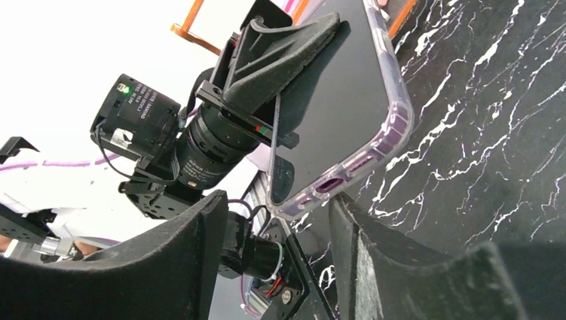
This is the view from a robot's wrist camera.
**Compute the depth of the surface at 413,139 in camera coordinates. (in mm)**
396 millimeters

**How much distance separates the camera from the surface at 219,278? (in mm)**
739 millimeters

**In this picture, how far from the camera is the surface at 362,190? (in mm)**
438 millimeters

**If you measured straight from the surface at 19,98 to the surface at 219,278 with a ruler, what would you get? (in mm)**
530 millimeters

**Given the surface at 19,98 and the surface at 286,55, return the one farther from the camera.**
the surface at 19,98

